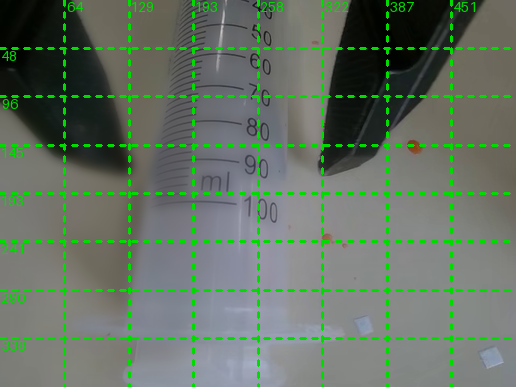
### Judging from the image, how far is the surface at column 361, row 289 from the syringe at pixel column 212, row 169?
about 6.1 centimeters

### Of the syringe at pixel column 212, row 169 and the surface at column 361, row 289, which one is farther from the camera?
the surface at column 361, row 289

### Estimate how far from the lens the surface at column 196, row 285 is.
about 7.4 centimeters

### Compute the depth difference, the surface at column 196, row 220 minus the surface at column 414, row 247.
about -2.7 centimeters

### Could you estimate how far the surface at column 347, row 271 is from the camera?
about 10.3 centimeters

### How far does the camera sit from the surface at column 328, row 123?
about 9.0 centimeters

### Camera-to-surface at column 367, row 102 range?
about 6.3 centimeters

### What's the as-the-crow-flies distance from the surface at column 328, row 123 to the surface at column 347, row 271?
about 4.7 centimeters

